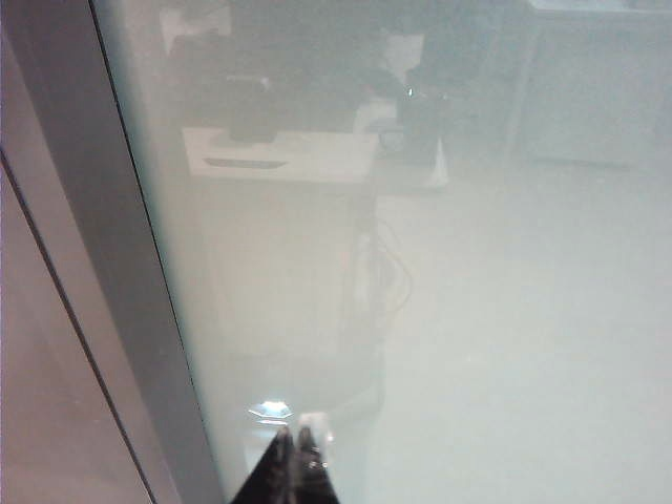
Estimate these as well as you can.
Operator: Which one is more distant from the lens: point column 628, row 302 or point column 580, row 173?
Robot: point column 628, row 302
Operator: Where along the depth axis is point column 383, row 216, counting from the camera?
Robot: 29.4cm
Operator: How far into the scene is point column 391, row 186, counting from the camera?
Robot: 28.1cm
Operator: Along the viewing direction, how far away is point column 165, row 60?
Robot: 26.1cm
Operator: How far from the camera would you say point column 209, row 149 is?
Robot: 28.8cm
Operator: Tell me how far into the scene point column 148, row 246 sits, measured from the camera.
Robot: 32.6cm
